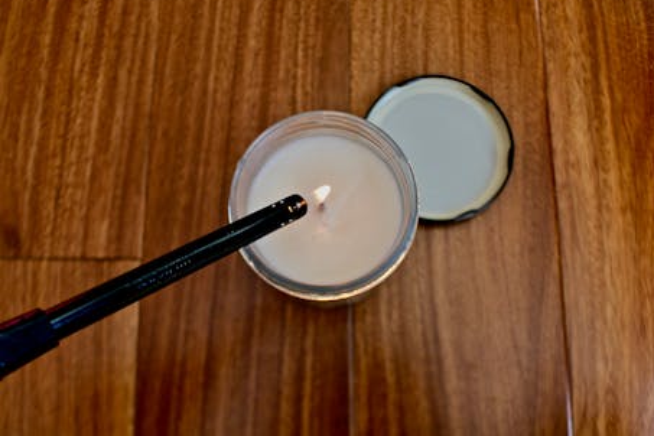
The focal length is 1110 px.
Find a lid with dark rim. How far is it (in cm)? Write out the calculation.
Location: (448, 143)
Opposite edges: (407, 80), (487, 205)
Span in the image = √((487 - 407)² + (205 - 80)²) = 148 px
Physical span ≈ 6.4 cm
Depth = focal length × physical span / span in the image = 1110 × 6.4 / 148 = 48.0 cm
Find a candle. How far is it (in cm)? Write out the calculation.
Location: (337, 204)
Opposite edges: (305, 114), (351, 295)
Span in the image = √((351 - 305)² + (295 - 114)²) = 187 px
Physical span ≈ 7.4 cm
Depth = focal length × physical span / span in the image = 1110 × 7.4 / 187 = 43.9 cm
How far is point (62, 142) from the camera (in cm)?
47.7
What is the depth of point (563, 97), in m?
0.483
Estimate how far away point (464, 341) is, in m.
0.458
